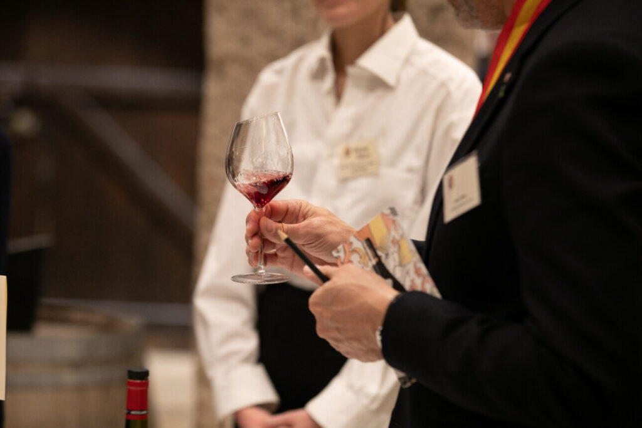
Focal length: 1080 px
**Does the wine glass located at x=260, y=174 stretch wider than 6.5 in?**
no

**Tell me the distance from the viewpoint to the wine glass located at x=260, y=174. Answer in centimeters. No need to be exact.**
The distance between the lens and the wine glass located at x=260, y=174 is 141 cm.

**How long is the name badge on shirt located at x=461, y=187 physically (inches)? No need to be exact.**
The maximum extent of the name badge on shirt located at x=461, y=187 is roughly 3 in.

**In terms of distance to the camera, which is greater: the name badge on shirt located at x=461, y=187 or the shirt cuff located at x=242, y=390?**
Given the name badge on shirt located at x=461, y=187 and the shirt cuff located at x=242, y=390, the farther one from the lens is the shirt cuff.

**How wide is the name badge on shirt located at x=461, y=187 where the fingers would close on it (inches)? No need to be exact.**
A gripper closing on the name badge on shirt located at x=461, y=187 needs an opening of about 2 in.

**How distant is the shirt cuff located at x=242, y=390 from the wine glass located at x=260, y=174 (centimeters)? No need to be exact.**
distance from the wine glass located at x=260, y=174 to the shirt cuff located at x=242, y=390 is roughly 59 cm

